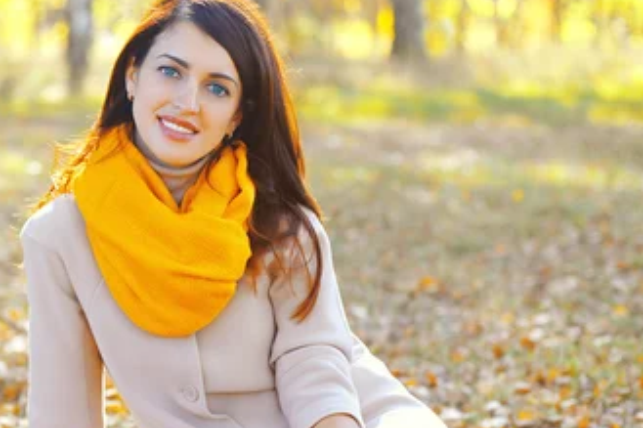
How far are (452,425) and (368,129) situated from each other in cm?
791

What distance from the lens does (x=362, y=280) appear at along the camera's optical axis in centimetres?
724

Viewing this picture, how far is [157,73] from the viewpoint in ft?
9.63

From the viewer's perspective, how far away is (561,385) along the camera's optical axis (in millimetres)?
5234

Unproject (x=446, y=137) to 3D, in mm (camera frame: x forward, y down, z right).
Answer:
(12062, -787, 1291)

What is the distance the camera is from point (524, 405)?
5040 millimetres

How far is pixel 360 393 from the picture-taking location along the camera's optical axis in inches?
124

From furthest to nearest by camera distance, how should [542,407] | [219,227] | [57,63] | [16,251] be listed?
[57,63] > [16,251] > [542,407] > [219,227]

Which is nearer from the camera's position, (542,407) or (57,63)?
(542,407)

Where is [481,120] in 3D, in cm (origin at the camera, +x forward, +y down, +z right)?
(1315, -105, 180)

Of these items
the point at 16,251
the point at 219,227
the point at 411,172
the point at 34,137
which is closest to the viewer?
the point at 219,227

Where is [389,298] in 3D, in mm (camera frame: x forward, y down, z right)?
(6926, 510, 412)

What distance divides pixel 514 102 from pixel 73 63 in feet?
21.1

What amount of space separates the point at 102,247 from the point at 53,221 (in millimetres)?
175

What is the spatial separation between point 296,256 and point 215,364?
0.35 meters

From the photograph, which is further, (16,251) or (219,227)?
(16,251)

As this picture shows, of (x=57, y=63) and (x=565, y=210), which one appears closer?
(x=565, y=210)

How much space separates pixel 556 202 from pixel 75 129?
614 cm

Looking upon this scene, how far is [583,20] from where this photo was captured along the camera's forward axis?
3111cm

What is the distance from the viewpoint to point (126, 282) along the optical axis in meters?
2.86

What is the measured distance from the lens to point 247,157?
3.08 m

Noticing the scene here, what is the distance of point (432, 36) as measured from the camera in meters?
29.7

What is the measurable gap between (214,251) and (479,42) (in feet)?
104
